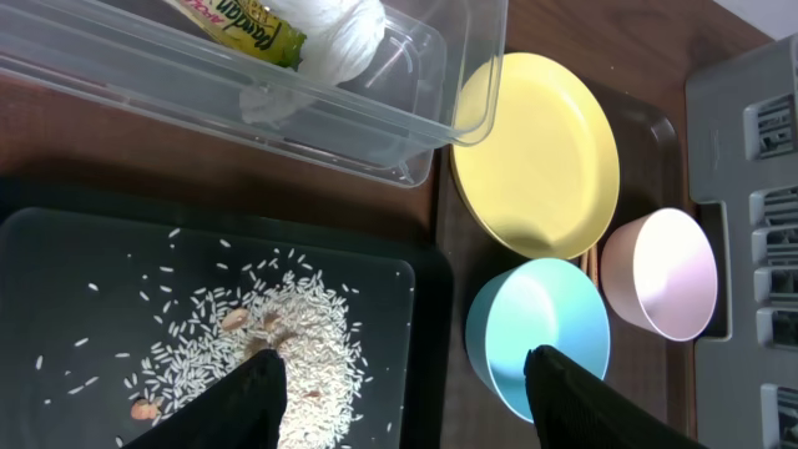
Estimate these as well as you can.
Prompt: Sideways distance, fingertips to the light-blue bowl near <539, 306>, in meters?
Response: Right 0.114 meters

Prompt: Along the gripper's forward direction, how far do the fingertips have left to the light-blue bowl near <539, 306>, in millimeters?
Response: 201 millimeters

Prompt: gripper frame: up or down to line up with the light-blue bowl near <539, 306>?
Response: Down

